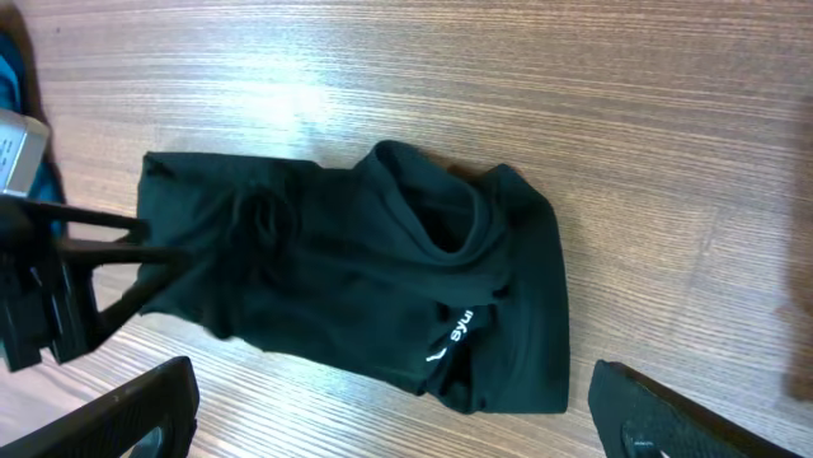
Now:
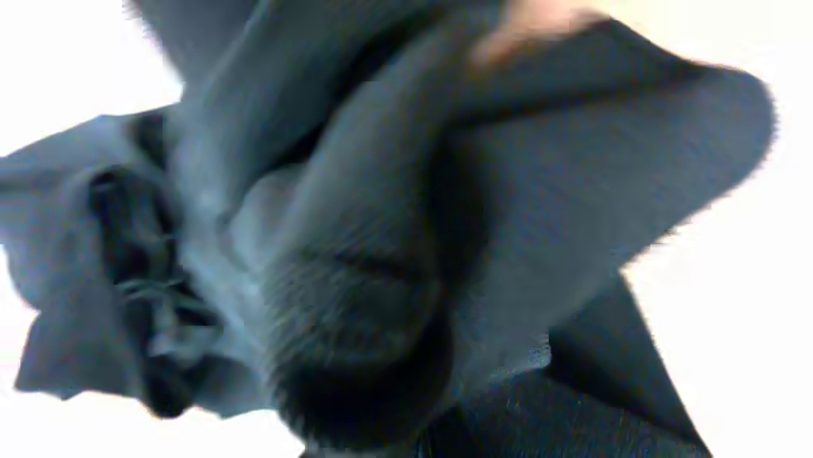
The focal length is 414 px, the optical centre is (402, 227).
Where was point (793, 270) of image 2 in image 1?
[707, 349]
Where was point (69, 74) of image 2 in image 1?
[304, 118]
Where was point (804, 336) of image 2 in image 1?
[705, 382]
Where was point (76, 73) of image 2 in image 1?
[311, 120]
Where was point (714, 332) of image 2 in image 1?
[665, 372]
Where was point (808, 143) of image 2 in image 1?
[725, 293]
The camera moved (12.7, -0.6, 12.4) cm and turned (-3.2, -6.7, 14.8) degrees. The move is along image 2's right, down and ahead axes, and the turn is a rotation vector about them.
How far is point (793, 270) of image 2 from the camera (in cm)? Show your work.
Same point in image 1: (707, 349)
Lens distortion: small
With the camera's turn undone = (707, 349) rotated by (3.2, 6.7, -14.8) degrees = (806, 240)
Parallax in y = 240 - 270 = -30 px
Pixels from centre = 240 - 227 = 13 px
Depth = (focal length * move down - pixels from centre * move ahead) / parallax = (414 * (-0.6) - 13 * 12.4) / (-30) = (-248.4 - 161.2) / (-30) = -409.6 / (-30) = 13.7 cm
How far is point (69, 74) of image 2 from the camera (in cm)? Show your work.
Same point in image 1: (304, 118)
Lens distortion: small
With the camera's turn undone = (304, 118) rotated by (3.2, 6.7, -14.8) degrees = (325, 119)
Parallax in x = 325 - 69 = 256 px
Pixels from centre = 325 - 402 = -77 px
Depth = (focal length * move right - pixels from centre * move ahead) / parallax = (414 * 12.7 - (-77) * 12.4) / 256 = (5257.8 - (-954.8)) / 256 = 6212.6 / 256 = 24.3 cm
